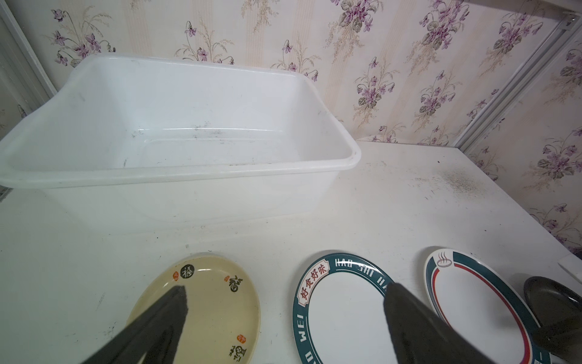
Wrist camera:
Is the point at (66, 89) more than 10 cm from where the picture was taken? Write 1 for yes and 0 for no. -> 1
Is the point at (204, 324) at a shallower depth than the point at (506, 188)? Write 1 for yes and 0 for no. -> 1
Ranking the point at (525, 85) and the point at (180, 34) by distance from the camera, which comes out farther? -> The point at (525, 85).
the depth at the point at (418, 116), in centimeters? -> 66.1 cm.
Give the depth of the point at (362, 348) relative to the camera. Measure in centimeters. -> 26.6 cm.
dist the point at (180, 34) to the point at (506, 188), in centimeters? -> 99.8 cm.
